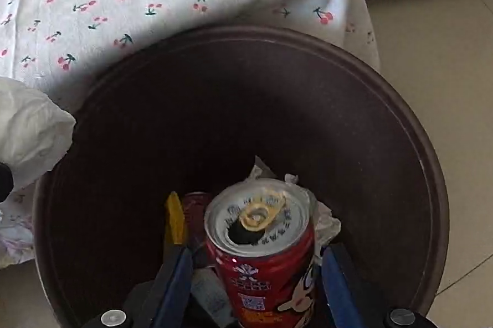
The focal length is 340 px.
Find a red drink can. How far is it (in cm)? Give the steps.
Pixel: (260, 232)
Edges: (215, 264), (313, 254)
Size in the image = √((313 - 215)² + (264 - 254)²) = 99 px
True size ≈ 4.8 cm
Depth = focal length · true size / size in the image = 340 · 4.8 / 99 = 16.5 cm
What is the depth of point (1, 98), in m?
0.104
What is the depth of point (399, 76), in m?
0.566
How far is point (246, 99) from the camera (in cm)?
28.8
